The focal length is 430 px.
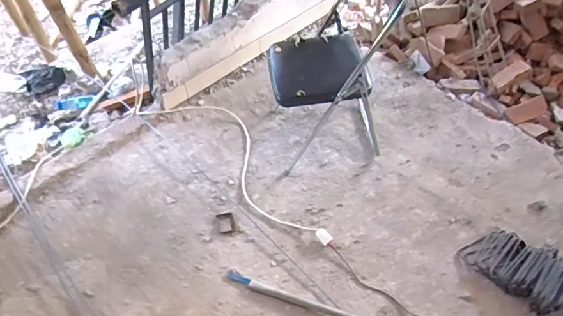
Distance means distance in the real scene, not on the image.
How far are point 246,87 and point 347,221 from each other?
0.88 metres

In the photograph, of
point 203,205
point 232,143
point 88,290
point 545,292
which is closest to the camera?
point 545,292

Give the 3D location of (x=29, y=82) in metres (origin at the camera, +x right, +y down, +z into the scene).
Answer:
(-1.421, -0.428, 2.384)

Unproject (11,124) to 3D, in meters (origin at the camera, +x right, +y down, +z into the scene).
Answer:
(-1.407, -0.175, 2.194)

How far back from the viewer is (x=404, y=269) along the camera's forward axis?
1.53 m

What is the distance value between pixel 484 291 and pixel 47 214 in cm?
166.9

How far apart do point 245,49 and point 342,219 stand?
39.90 inches

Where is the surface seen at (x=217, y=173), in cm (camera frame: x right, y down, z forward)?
(-27.6, 6.7, 182.8)

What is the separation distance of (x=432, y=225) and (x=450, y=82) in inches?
30.41

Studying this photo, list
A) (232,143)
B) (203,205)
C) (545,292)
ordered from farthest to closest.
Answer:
1. (232,143)
2. (203,205)
3. (545,292)

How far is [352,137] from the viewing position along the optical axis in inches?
75.00

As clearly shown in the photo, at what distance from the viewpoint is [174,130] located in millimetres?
1993

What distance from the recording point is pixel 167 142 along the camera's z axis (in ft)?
6.39

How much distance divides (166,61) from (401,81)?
3.715 feet

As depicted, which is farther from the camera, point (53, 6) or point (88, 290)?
point (53, 6)

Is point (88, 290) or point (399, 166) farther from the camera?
point (399, 166)

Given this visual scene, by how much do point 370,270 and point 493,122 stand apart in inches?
36.52

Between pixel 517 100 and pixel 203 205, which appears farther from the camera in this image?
pixel 517 100

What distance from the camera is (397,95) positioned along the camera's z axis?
2.10 meters

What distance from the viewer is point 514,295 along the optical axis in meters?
1.40

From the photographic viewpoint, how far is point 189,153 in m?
1.91

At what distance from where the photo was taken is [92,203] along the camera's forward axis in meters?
1.76

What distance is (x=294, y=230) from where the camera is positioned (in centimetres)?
162.9
